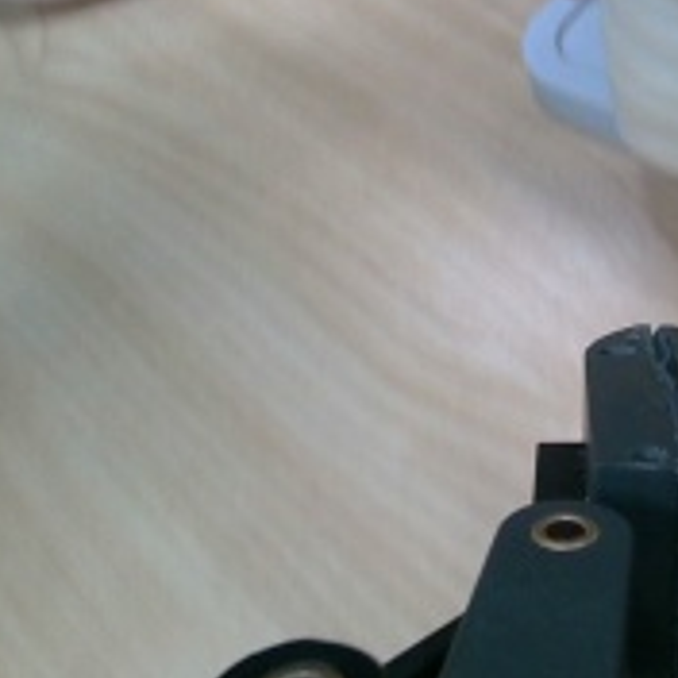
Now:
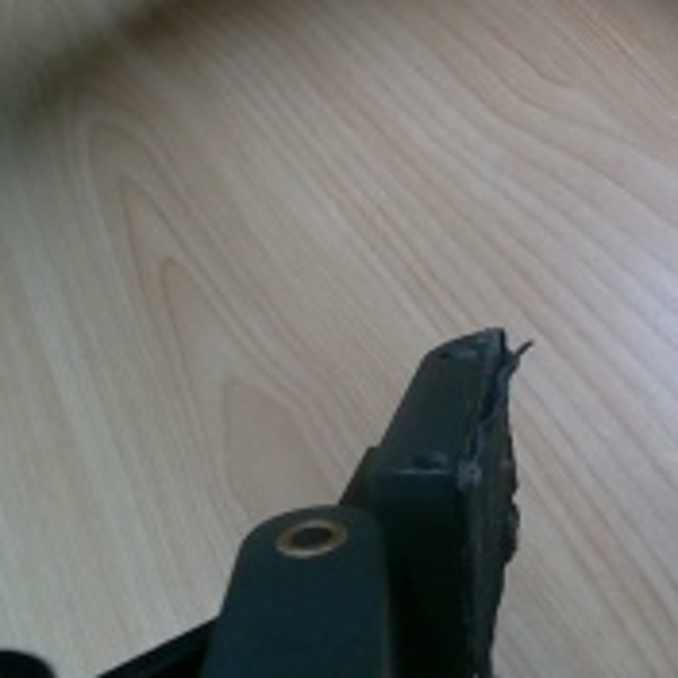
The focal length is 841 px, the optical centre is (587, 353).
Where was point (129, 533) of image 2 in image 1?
out of view
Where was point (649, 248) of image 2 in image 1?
hidden
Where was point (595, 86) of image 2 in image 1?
[511, 336]
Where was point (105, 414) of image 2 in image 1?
out of view
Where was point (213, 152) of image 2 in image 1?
[9, 456]
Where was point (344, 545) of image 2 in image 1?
on the gripper
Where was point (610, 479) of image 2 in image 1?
out of view
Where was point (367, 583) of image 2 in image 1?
on the gripper
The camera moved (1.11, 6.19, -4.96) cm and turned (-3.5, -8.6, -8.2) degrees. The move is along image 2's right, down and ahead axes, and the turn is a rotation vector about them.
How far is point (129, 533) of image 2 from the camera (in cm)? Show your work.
Match in image 1: out of view, so can't triangulate
Estimated depth ≈ 21.8 cm
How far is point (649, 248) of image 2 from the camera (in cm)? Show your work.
Match in image 1: hidden, so can't triangulate
Estimated depth ≈ 21.3 cm
